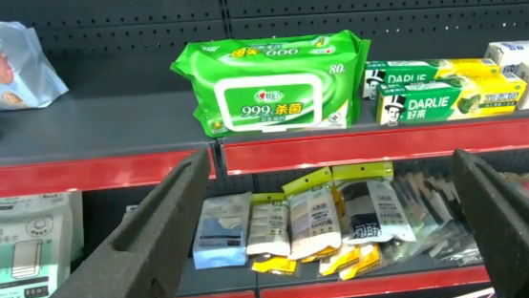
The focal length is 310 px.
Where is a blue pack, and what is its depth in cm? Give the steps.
Location: (220, 243)
Endpoints: (219, 266), (224, 196)
Span in the image = sqrt((224 - 219)**2 + (266 - 196)**2) = 70 px
True span ~ 18.4 cm
Distance from the camera = focal length * true span / span in the image = 310 * 18.4 / 70 = 81.5 cm
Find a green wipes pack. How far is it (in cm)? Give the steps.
Location: (274, 84)
Endpoints: (269, 39), (276, 131)
Span in the image = sqrt((276 - 269)**2 + (131 - 39)**2) = 92 px
True span ~ 10.9 cm
Distance from the camera = focal length * true span / span in the image = 310 * 10.9 / 92 = 36.7 cm
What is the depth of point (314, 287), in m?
0.82
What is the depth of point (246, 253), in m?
0.77
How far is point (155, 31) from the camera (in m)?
0.57
